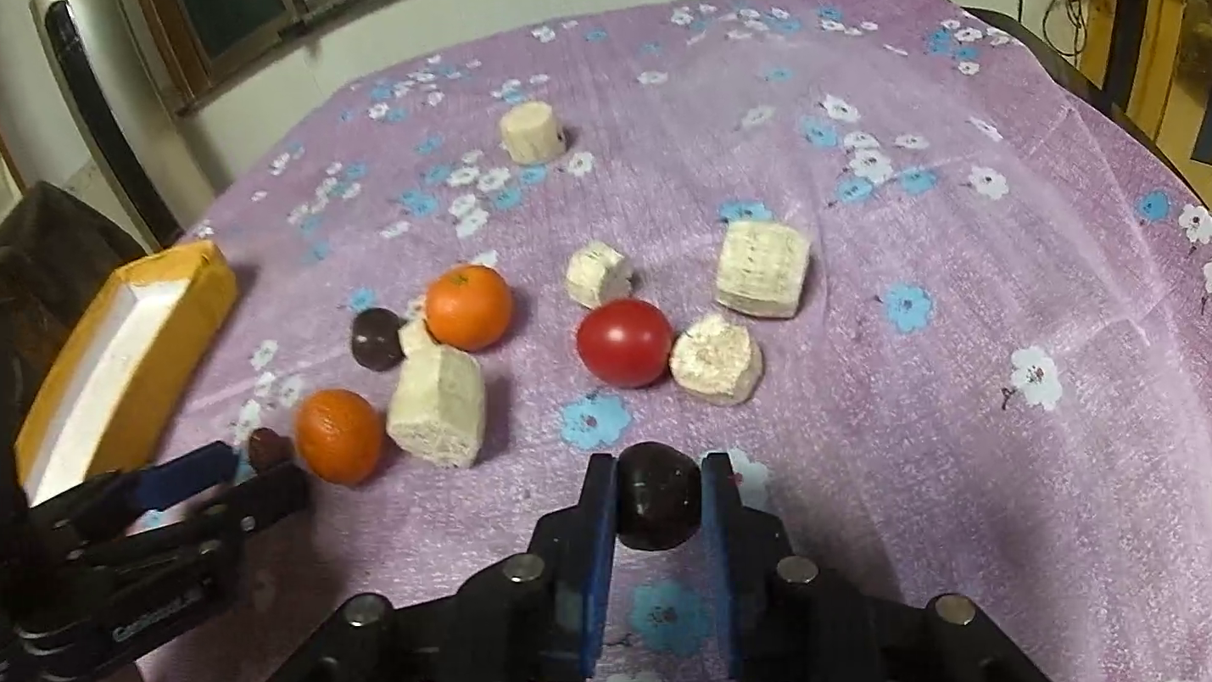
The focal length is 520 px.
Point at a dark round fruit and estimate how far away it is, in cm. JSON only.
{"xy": [659, 498], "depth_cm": 11.3}
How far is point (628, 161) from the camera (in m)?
0.269
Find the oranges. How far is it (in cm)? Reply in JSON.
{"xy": [339, 436], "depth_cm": 15.0}
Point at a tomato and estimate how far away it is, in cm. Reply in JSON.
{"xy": [623, 343], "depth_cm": 16.1}
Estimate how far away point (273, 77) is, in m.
1.174
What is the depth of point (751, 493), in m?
0.143
